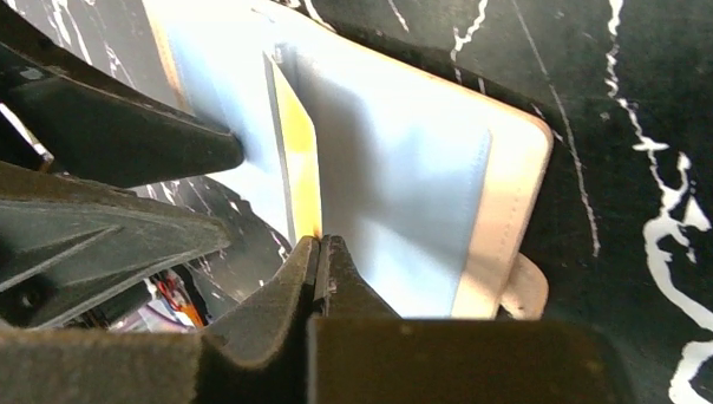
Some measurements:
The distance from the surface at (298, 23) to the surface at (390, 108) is 3.9 cm.
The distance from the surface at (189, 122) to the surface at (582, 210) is 14.6 cm.
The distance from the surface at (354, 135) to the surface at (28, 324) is 13.0 cm.
